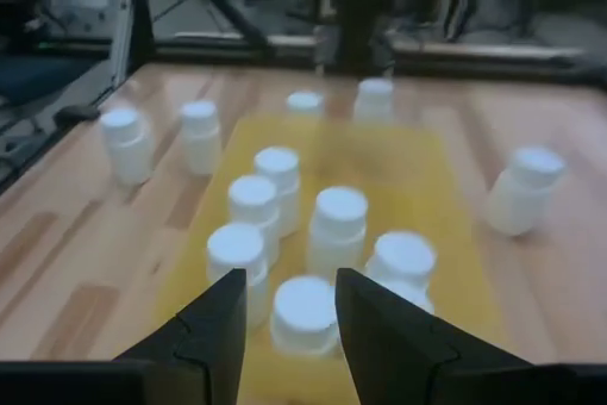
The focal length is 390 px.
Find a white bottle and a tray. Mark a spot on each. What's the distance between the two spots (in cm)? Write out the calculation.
White bottle: pixel (524, 185), depth ≈ 31.4 cm
Tray: pixel (385, 160), depth ≈ 38.7 cm
Difference in the image plane ≈ 9.5 cm
Depth difference = 38.7 - 31.4 = 7.3 cm
Total distance = √(difference in the image plane² + depth difference²) = √(9.5² + 7.3²) = 12.0 cm
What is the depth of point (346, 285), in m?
0.10
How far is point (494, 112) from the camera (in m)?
0.53
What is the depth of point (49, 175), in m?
0.42
